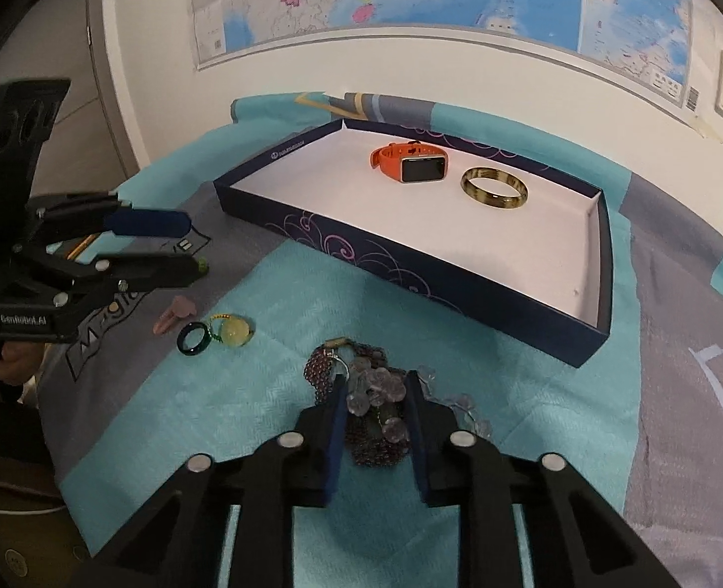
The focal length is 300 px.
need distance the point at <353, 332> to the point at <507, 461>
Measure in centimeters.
10.3 cm
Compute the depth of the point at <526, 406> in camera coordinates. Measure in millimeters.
119 mm
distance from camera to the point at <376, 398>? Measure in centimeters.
11.1 cm
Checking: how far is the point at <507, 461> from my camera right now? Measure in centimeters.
6.6 cm
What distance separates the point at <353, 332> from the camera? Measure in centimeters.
15.6 cm
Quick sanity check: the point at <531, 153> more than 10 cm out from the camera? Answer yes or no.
yes
